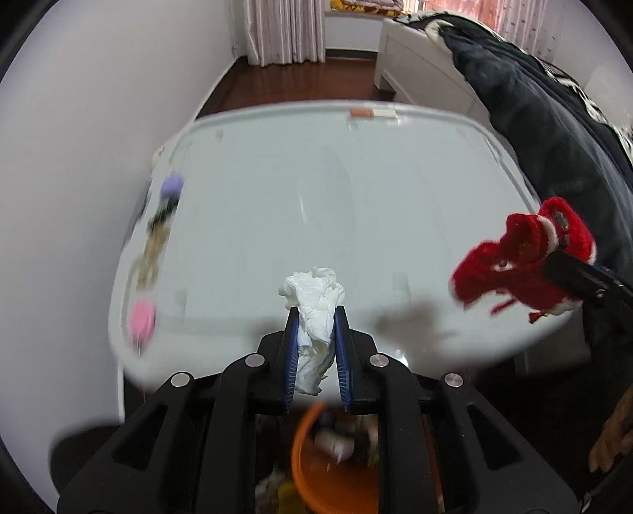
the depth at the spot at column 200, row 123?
36.6 centimeters
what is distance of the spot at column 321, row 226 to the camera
26.5 centimeters
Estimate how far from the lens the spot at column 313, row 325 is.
10.6 centimeters
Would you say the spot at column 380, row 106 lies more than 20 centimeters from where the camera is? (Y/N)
Y
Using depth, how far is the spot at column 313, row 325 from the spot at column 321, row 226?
17.2 centimeters
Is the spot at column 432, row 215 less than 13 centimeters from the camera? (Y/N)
N
